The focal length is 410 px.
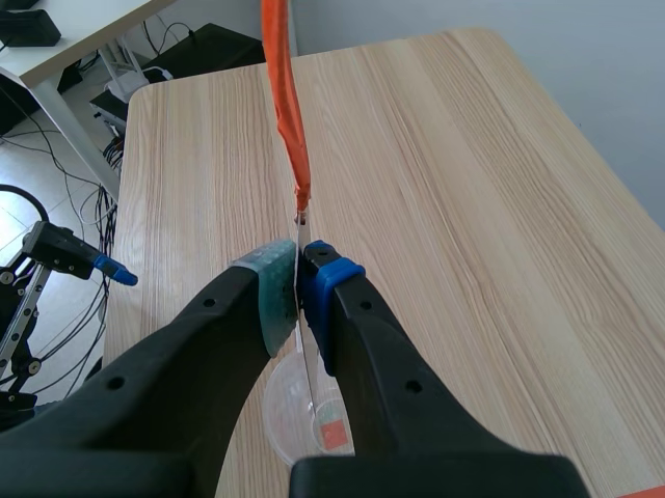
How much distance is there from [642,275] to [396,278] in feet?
0.842

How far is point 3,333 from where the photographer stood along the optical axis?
319 mm

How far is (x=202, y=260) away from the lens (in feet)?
1.502

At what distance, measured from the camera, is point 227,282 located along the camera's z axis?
97 mm

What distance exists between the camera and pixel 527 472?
45mm

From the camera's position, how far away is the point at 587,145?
52.6 cm

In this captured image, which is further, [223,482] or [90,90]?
[90,90]

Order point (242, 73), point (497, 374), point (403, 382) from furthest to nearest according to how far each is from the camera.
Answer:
point (242, 73)
point (497, 374)
point (403, 382)

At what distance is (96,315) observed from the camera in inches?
51.22

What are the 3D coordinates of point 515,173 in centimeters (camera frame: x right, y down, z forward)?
(22.0, -9.1, 50.4)

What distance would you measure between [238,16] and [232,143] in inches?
37.21

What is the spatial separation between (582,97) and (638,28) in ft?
0.414

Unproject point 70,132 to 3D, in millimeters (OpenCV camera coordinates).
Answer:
(-531, -227, 793)

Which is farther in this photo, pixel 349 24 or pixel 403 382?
pixel 349 24

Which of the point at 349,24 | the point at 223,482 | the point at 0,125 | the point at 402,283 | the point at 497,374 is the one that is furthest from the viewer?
the point at 0,125

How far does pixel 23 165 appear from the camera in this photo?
1633 mm

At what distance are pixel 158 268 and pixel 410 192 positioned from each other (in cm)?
30.7

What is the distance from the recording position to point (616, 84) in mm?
666

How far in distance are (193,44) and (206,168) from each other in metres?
0.855

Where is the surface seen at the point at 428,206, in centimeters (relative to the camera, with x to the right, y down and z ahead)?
(10.6, -4.7, 48.3)

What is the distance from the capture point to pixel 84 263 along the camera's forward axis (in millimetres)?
338

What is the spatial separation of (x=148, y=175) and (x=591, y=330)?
54.5 centimetres

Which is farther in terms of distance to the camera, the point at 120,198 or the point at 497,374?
the point at 120,198
